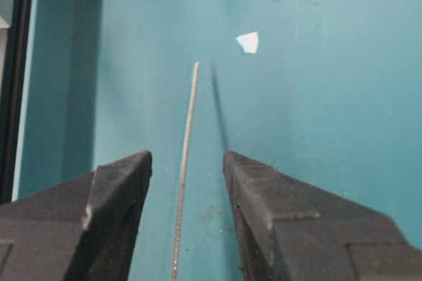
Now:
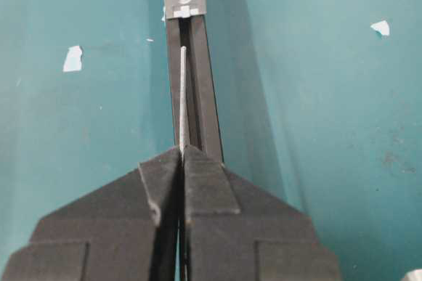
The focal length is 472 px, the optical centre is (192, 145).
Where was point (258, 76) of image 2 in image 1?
[93, 92]
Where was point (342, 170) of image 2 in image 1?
[156, 223]
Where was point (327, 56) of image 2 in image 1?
[177, 75]
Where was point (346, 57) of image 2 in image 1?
[198, 78]
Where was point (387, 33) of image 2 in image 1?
[253, 50]
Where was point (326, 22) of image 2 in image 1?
[187, 27]
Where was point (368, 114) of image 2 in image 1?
[203, 156]
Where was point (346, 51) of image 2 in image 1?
[200, 70]
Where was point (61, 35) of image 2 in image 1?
out of view
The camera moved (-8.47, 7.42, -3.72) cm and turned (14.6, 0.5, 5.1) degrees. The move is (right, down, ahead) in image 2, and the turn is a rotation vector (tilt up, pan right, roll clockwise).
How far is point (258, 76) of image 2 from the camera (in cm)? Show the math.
Same point in image 1: (93, 92)
Lens distortion: small
Without the rotation = (93, 92) rotated by (-14.6, -0.5, -5.1) degrees = (89, 222)
Shift in x = 89 − 258 = -169 px
Pixels from centre = 89 − 192 = -103 px
Depth = (focal length × move right − pixels from centre × move ahead) / shift = (472 × (-8.47) − (-103) × (-3.72)) / (-169) = (-3997.84 − 383.16) / (-169) = -4381 / (-169) = 25.9 cm
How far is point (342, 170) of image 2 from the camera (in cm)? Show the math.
Same point in image 1: (156, 223)
Lens distortion: small
Without the rotation = (156, 223) rotated by (-14.6, -0.5, -5.1) degrees = (162, 358)
Shift in y = 358 − 170 = 188 px
Pixels from centre = 358 − 145 = 213 px
Depth = (focal length × move down − pixels from centre × move ahead) / shift = (472 × 7.42 − 213 × (-3.72)) / 188 = (3502.24 − (-792.36)) / 188 = 4294.6 / 188 = 22.8 cm
